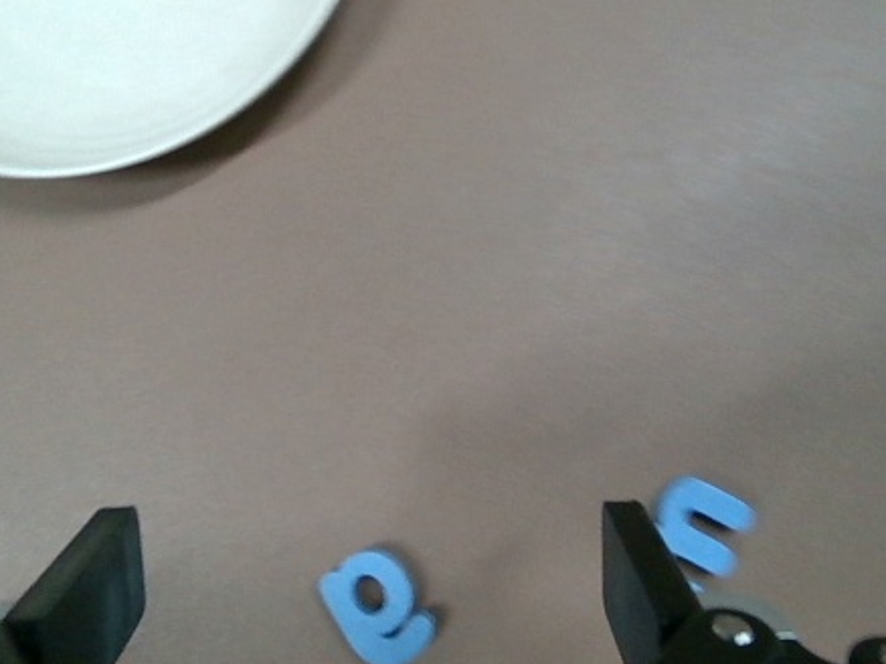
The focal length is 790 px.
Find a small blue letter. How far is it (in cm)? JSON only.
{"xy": [391, 632], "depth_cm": 23.2}
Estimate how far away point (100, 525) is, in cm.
13.8
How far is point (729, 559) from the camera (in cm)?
22.5
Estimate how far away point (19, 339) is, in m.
0.266
